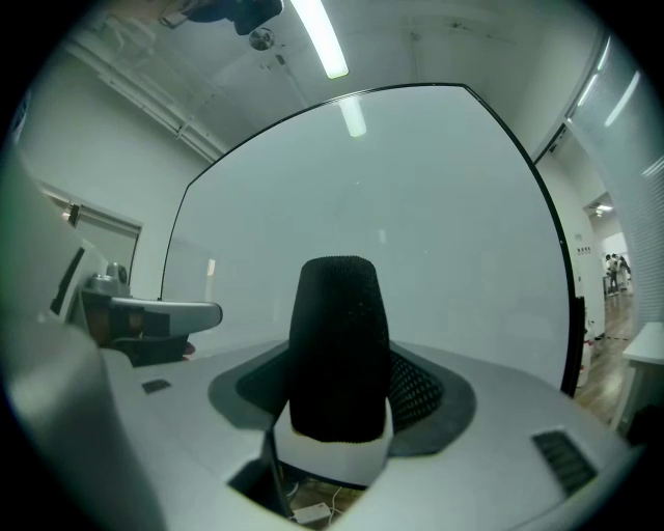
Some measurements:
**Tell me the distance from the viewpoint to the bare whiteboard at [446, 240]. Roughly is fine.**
~18 cm.

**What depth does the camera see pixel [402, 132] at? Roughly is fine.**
~23 cm.

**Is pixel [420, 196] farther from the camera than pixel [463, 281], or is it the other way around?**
Pixel [420, 196].

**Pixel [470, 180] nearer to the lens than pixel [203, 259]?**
Yes.

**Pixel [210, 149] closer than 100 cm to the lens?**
No.

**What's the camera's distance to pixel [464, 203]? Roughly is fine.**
~17 cm.

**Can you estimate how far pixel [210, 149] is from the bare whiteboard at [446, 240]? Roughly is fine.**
~238 cm.

